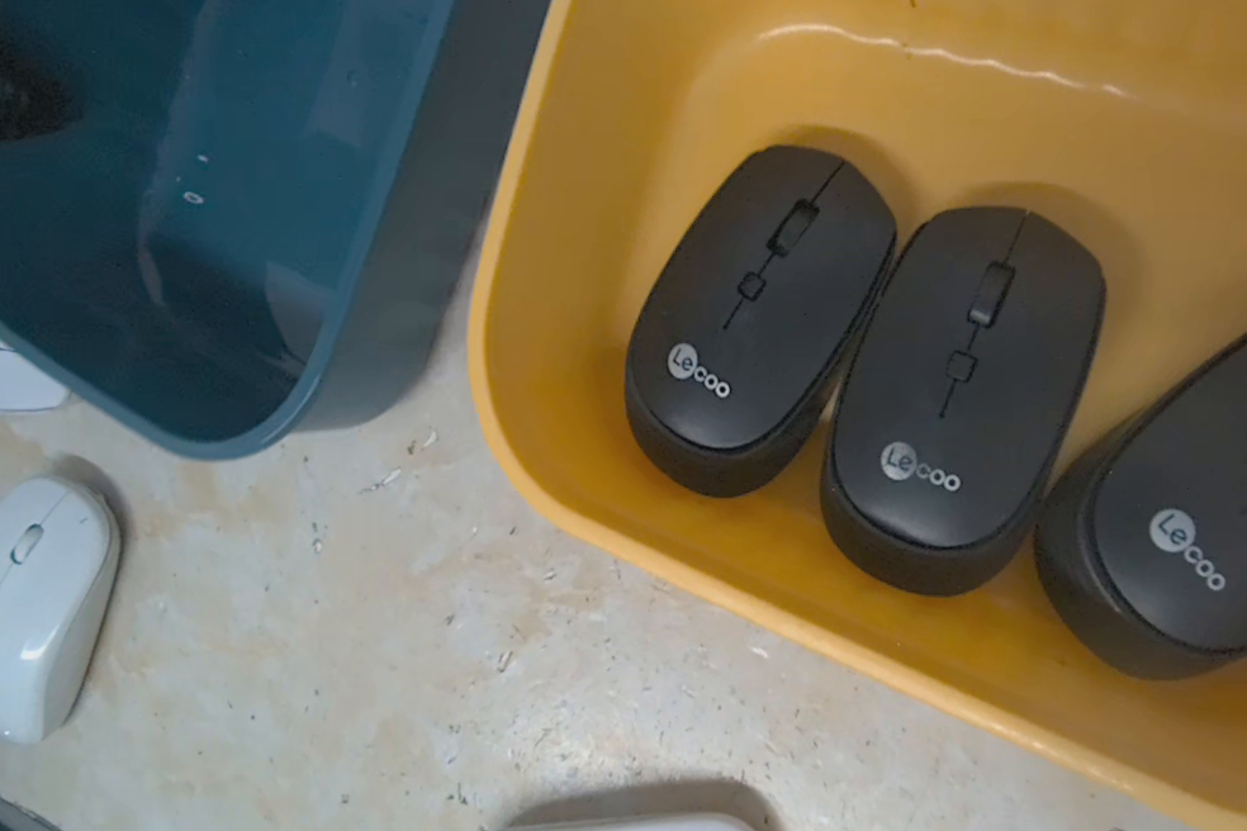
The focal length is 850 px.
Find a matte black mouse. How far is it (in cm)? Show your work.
Pixel: (958, 399)
Opposite edges: (854, 358), (1063, 435)
Size in the image = √((1063 − 854)² + (435 − 358)²) = 223 px
Real size ≈ 5.5 cm
Distance from the camera = focal length × real size ÷ size in the image = 850 × 5.5 ÷ 223 = 21.0 cm
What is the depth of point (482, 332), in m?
0.216
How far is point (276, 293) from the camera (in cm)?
31.8
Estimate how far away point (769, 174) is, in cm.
23.6
